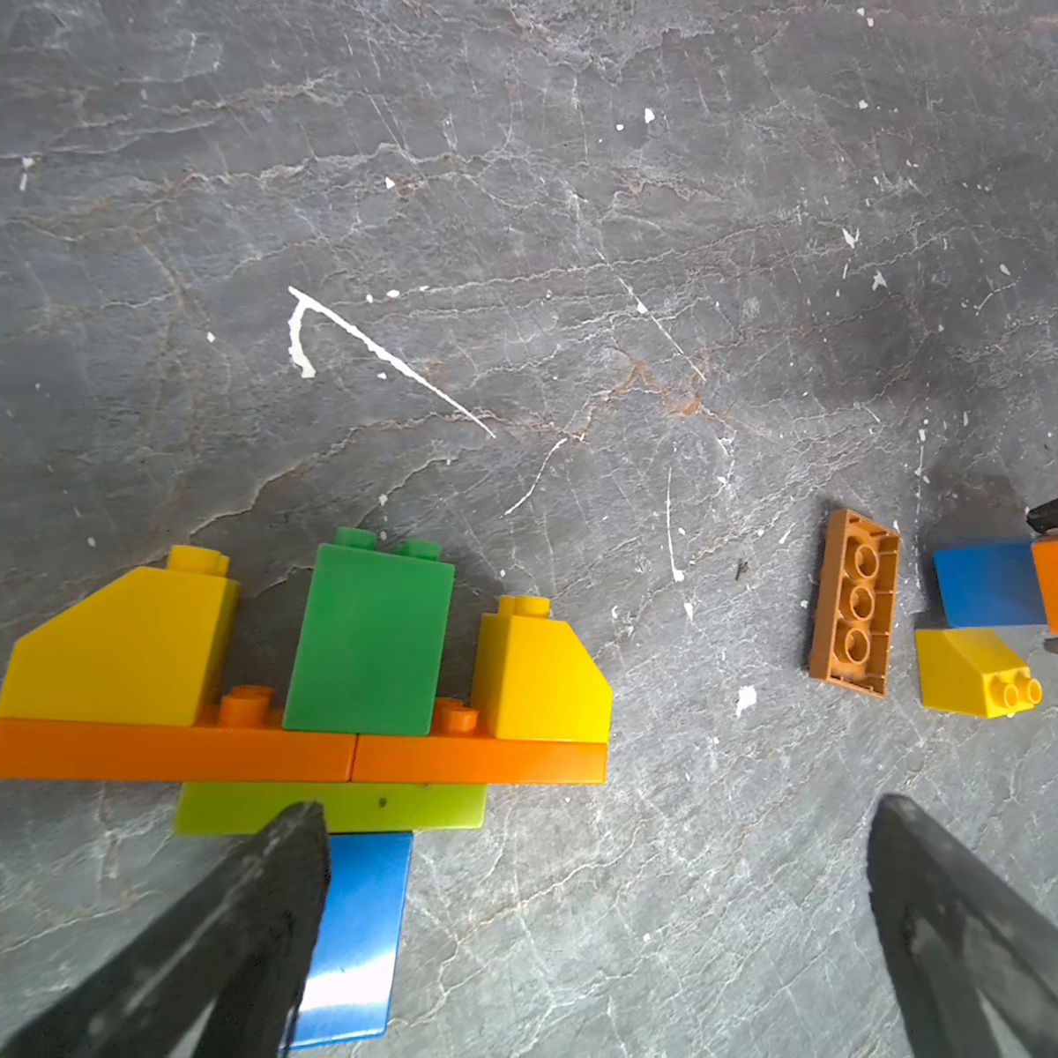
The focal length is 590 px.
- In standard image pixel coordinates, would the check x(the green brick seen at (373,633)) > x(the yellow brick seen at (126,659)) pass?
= yes
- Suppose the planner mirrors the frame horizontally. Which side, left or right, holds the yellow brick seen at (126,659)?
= right
